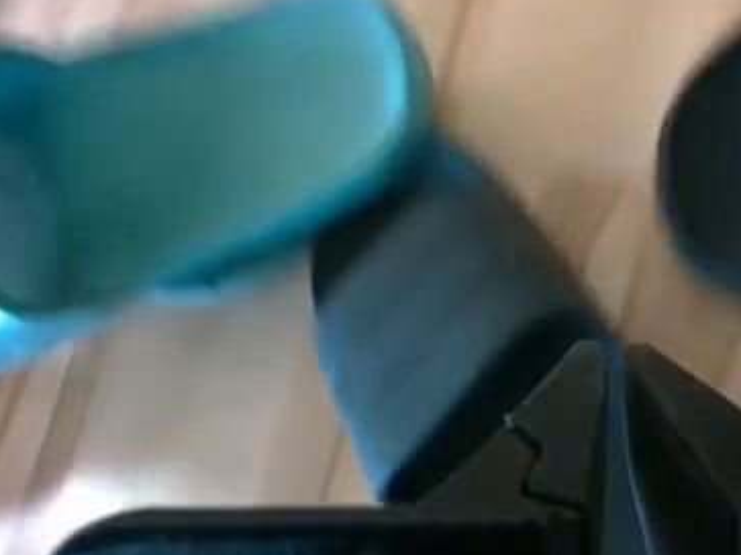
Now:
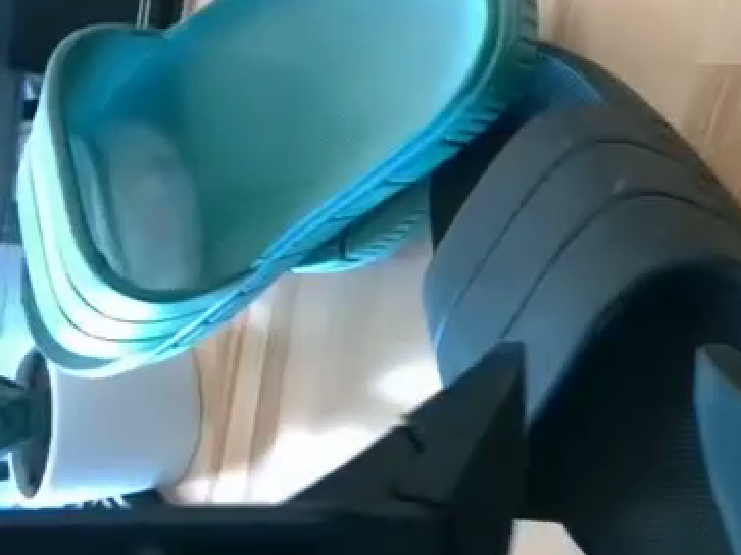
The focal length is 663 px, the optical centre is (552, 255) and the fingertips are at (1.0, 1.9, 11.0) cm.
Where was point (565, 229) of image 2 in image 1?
[471, 276]
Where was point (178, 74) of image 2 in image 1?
[60, 101]
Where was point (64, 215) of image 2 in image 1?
out of view
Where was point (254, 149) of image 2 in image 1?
[131, 192]
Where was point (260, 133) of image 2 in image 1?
[140, 176]
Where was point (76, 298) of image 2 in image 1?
out of view
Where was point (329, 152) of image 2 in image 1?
[221, 196]
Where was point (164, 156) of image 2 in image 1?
[17, 175]
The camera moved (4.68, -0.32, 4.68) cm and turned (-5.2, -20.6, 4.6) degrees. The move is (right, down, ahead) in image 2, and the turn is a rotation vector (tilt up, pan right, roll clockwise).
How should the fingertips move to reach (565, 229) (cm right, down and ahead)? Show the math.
In image 1: (471, 276)
Lens distortion: small
Corrected for the turn = (471, 276) rotated by (5.2, 20.6, -4.6) degrees = (712, 212)
Disparity in x = 712 − 565 = 147 px
Pixels from centre = 712 − 552 = 160 px
Depth = (focal length × move right − pixels from centre × move ahead) ÷ disparity = (663 × 4.68 − 160 × 4.68) ÷ 147 = (3102.84 − 748.8) ÷ 147 = 2354.04 ÷ 147 = 16.0 cm
Right of the camera = (x − centre x) × depth ÷ focal length = (565 − 552) × 16.0 ÷ 663 = 0.3 cm
Down from the camera = (y − centre y) × depth ÷ focal length = (229 − 255) × 16.0 ÷ 663 = -0.6 cm
From the fingertips = (right, down, depth) − fingertips = (0.3, -0.6, 16.0) − (1.0, 1.9, 11.0) = (-0.7, -2.5, 5.0) cm
Is that point where the fingertips would close? no
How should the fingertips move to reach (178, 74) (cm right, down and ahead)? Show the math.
In image 1: (60, 101)
Lens distortion: small
Corrected for the turn = (60, 101) rotated by (5.2, 20.6, -4.6) degrees = (345, 93)
Disparity in x = 345 − 178 = 167 px
Pixels from centre = 345 − 552 = -207 px
Depth = (focal length × move right − pixels from centre × move ahead) ÷ disparity = (663 × 4.68 − (-207) × 4.68) ÷ 167 = (3102.84 − (-968.76)) ÷ 167 = 4071.6 ÷ 167 = 24.4 cm
Right of the camera = (x − centre x) × depth ÷ focal length = (178 − 552) × 24.4 ÷ 663 = -13.8 cm
Down from the camera = (y − centre y) × depth ÷ focal length = (74 − 255) × 24.4 ÷ 663 = -6.7 cm
From the fingertips = (right, down, depth) − fingertips = (-13.8, -6.7, 24.4) − (1.0, 1.9, 11.0) = (-14.8, -8.6, 13.4) cm
Is that point where the fingertips would close? no
